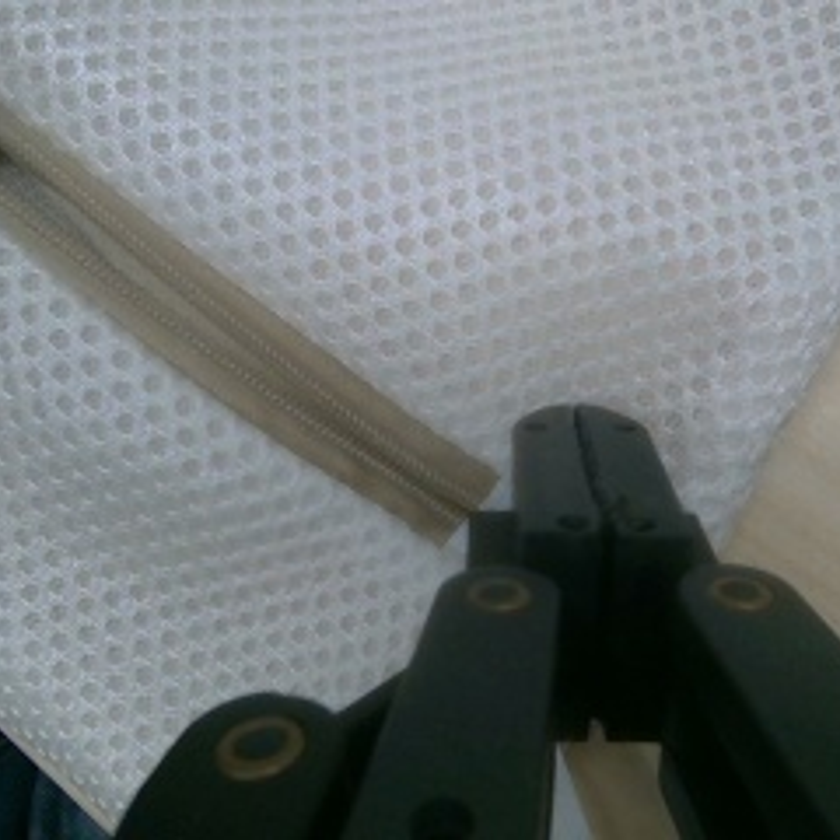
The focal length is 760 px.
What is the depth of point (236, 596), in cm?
10.4
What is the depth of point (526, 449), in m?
0.09
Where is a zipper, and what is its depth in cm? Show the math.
Pixel: (162, 288)
Edge pixels: (88, 297), (147, 218)
Apparent size = sqrt((147 - 88)**2 + (297 - 218)**2) = 99 px
Real size ~ 1.4 cm
Depth = focal length * real size / apparent size = 760 * 1.4 / 99 = 10.7 cm
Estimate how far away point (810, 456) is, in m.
0.11
